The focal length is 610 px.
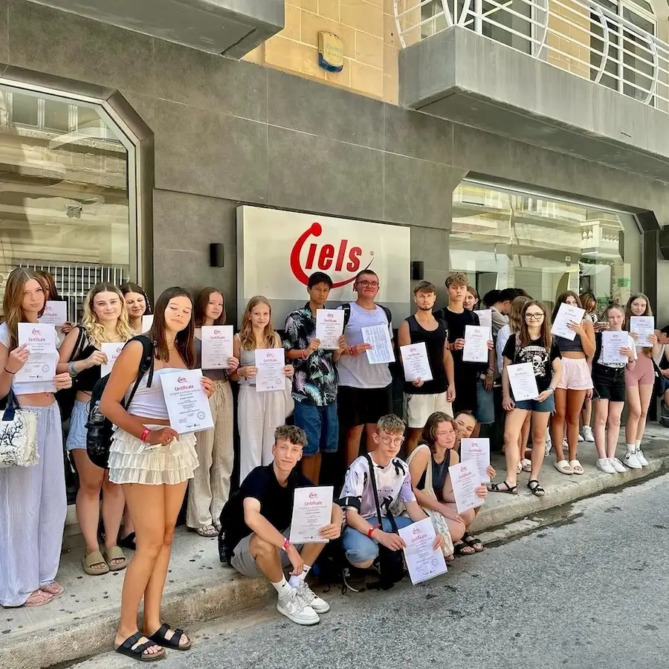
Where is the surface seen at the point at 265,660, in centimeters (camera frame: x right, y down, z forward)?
(-37, 175, 330)

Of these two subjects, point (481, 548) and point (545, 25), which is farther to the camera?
point (545, 25)

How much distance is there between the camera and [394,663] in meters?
3.27

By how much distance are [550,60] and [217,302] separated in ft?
21.2

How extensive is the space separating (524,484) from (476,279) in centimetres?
308

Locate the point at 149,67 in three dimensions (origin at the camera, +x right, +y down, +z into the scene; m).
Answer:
(-1.55, -2.24, 5.16)

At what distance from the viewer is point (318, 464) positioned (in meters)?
5.52

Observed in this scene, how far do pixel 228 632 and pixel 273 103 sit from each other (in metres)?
4.61

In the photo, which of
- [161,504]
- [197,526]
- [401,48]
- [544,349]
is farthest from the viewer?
[401,48]

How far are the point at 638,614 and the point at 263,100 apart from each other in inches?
203

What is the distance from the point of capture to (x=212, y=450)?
16.0ft

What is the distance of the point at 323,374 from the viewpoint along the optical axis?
536cm

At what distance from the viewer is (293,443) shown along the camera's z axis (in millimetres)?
3676

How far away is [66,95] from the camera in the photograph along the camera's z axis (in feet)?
16.4

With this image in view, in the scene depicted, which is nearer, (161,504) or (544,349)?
(161,504)

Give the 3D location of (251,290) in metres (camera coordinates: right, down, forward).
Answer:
(-0.77, -0.41, 5.69)

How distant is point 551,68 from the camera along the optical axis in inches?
290

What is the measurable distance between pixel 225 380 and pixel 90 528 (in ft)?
4.82

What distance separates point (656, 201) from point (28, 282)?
10303 millimetres

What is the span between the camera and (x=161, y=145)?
5.21 m

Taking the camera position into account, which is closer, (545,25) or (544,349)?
(544,349)

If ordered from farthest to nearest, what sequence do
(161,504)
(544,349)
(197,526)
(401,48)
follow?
(401,48) → (544,349) → (197,526) → (161,504)

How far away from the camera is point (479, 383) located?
22.1 feet
